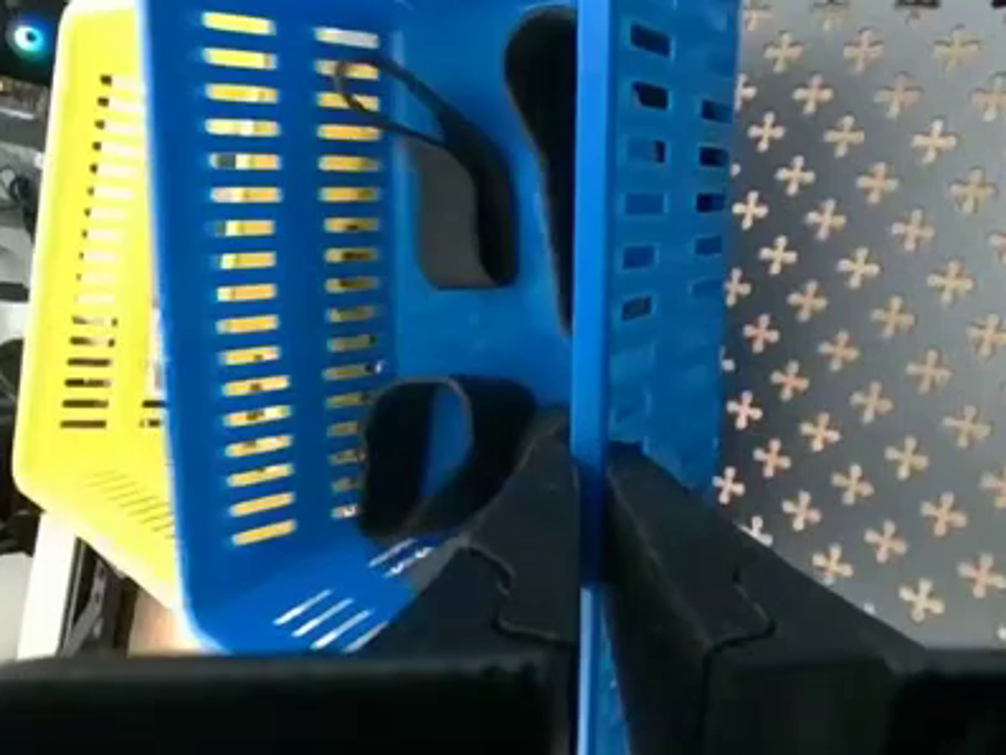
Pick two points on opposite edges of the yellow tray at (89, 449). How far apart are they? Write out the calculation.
True span ~ 16.0 cm
Edge pixels: (60, 31), (97, 549)
Apparent span = sqrt((97 - 60)**2 + (549 - 31)**2) = 519 px
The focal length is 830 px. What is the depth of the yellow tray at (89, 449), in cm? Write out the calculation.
Depth = focal length * true span / apparent span = 830 * 16.0 / 519 = 25.6 cm
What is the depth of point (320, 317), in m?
0.213
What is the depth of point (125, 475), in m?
0.267
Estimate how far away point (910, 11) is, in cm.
18.9
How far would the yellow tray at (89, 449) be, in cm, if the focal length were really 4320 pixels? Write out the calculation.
Depth = focal length * true span / apparent span = 4320 * 16.0 / 519 = 133.2 cm
